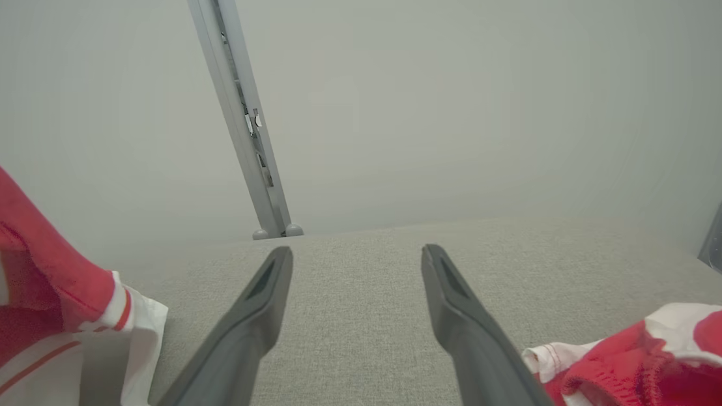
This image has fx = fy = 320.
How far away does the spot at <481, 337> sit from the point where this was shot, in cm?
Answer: About 7.1 cm from the camera.
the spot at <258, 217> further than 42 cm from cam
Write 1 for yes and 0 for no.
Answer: 1
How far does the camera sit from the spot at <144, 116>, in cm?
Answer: Estimated at 63.2 cm.
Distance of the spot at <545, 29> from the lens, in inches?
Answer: Roughly 21.9 in from the viewpoint.
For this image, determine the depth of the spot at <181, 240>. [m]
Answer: Approximately 0.753 m.
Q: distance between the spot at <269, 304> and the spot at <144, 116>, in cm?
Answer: Estimated: 71.5 cm.
